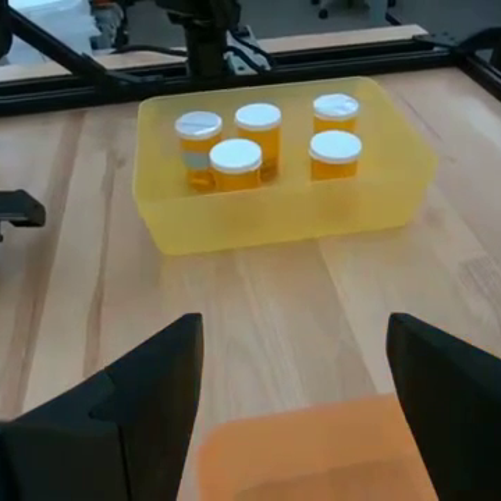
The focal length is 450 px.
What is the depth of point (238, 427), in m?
0.22
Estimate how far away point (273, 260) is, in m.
0.39
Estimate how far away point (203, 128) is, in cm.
42.1
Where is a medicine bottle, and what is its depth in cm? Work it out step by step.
Location: (235, 155)
Endpoints: (212, 164), (260, 164)
Size in pixels = 260 - 212 = 48 px
True size ~ 4.1 cm
Distance = focal length * true size / size in pixels = 450 * 4.1 / 48 = 38.4 cm
